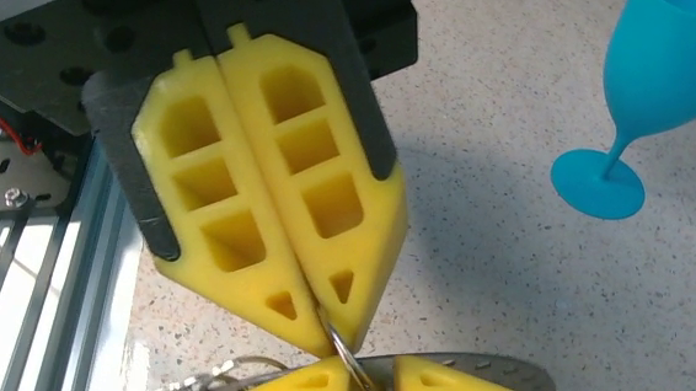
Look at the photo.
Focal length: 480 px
**Does the blue goblet sit left of your fingertips? Answer yes or no.**
no

**Hey, if I nudge the gripper 30 centimeters forward, are the fingertips going to end up past the blue goblet? Answer yes or no.**
yes

